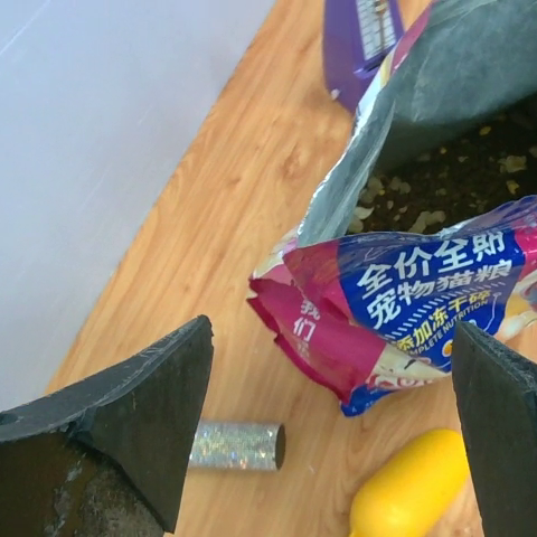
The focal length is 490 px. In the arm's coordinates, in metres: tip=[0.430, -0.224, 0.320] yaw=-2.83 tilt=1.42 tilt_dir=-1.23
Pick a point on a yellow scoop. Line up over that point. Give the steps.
Yellow scoop: at (404, 498)
Spot straight below the gripper: (403, 468)
Gap right in the image ≈ 0.000 m
Gap up in the image ≈ -0.023 m
Image right, in the arm's axes = (cos(yaw), sin(yaw)) = (cos(-2.83), sin(-2.83)) = (-0.952, -0.307)
Image up, in the arm's axes = (-sin(yaw), cos(yaw)) = (0.307, -0.952)
Move = gap right · image right + gap up · image up = 0.000 · (-0.952, -0.307) + (-0.023) · (0.307, -0.952) = (-0.007, 0.022) m
Goal = tip + move = (0.430, -0.224) + (-0.007, 0.022) = (0.423, -0.202) m
Distance to move = √((-0.007)² + 0.022²) = 0.023 m
Lined up already (within 0.02 m)? 0.023 ≥ 0.02, so no
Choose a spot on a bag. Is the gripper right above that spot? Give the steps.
Bag: at (360, 299)
Spot straight below the gripper: (403, 468)
Gap right in the image ≈ -0.001 m
Gap up in the image ≈ 0.046 m
Image right, in the arm's axes = (cos(yaw), sin(yaw)) = (cos(-2.83), sin(-2.83)) = (-0.952, -0.307)
Image up, in the arm's axes = (-sin(yaw), cos(yaw)) = (0.307, -0.952)
Move = gap right · image right + gap up · image up = -0.001 · (-0.952, -0.307) + 0.046 · (0.307, -0.952) = (0.015, -0.043) m
Goal = tip + move = (0.430, -0.224) + (0.015, -0.043) = (0.445, -0.267) m
Distance to move = √(0.015² + (-0.043)²) = 0.046 m
Lined up (within 0.02 m)? 0.046 ≥ 0.02, so no
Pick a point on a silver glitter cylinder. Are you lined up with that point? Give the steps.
Silver glitter cylinder: at (236, 446)
Spot straight below the gripper: (403, 468)
Gap right in the image ≈ -0.137 m
Gap up in the image ≈ 0.018 m
Image right, in the arm's axes = (cos(yaw), sin(yaw)) = (cos(-2.83), sin(-2.83)) = (-0.952, -0.307)
Image up, in the arm's axes = (-sin(yaw), cos(yaw)) = (0.307, -0.952)
Move = gap right · image right + gap up · image up = -0.137 · (-0.952, -0.307) + 0.018 · (0.307, -0.952) = (0.136, 0.025) m
Goal = tip + move = (0.430, -0.224) + (0.136, 0.025) = (0.566, -0.199) m
Distance to move = √(0.136² + 0.025²) = 0.138 m
Lined up (within 0.02 m)? 0.138 ≥ 0.02, so no
